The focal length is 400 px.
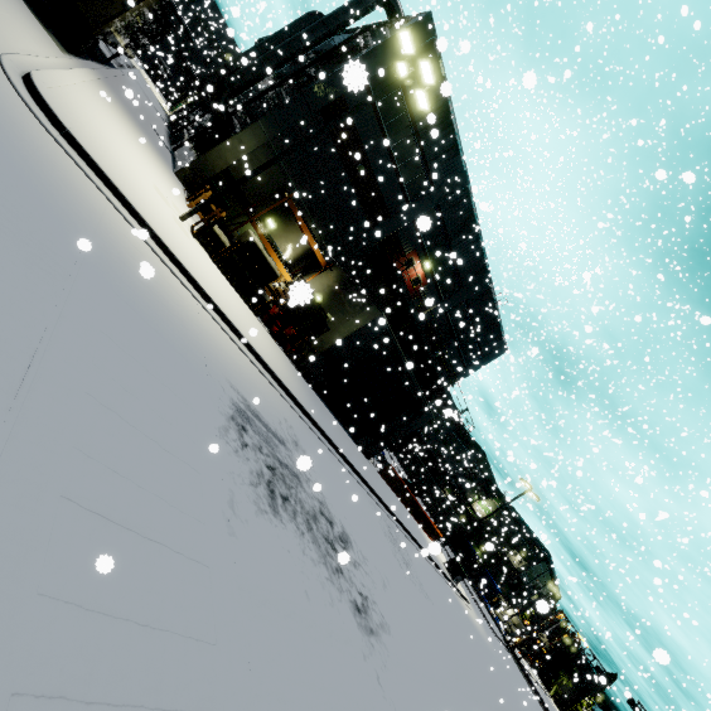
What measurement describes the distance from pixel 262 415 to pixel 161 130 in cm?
2653

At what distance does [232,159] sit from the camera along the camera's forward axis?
824 inches

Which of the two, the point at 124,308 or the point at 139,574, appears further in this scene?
the point at 124,308

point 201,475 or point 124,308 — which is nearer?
point 201,475

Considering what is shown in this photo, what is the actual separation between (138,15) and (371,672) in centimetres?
2213

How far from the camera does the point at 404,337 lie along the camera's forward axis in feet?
102

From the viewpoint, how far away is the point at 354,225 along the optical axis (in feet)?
82.8

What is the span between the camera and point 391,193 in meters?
25.0

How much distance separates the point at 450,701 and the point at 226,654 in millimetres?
9820

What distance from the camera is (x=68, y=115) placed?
926cm

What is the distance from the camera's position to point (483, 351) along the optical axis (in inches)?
1399

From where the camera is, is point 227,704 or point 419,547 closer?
point 227,704

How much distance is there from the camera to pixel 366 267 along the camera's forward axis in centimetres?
2707

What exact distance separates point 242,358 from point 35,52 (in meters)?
9.49

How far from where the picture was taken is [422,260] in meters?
28.3

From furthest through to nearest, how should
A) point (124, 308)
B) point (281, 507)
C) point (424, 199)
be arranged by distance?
point (424, 199)
point (281, 507)
point (124, 308)

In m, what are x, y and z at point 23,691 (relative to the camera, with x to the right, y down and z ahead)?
(-1.88, 1.91, 2.23)

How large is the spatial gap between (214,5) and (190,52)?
7763mm

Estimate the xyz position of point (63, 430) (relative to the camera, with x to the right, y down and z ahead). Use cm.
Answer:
(-269, 70, 373)

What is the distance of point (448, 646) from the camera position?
47.8ft

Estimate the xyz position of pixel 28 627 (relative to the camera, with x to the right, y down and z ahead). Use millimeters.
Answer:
(-2034, 1694, 2463)

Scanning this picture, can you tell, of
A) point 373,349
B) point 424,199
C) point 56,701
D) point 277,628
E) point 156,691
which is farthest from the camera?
point 424,199

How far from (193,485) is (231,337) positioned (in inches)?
284
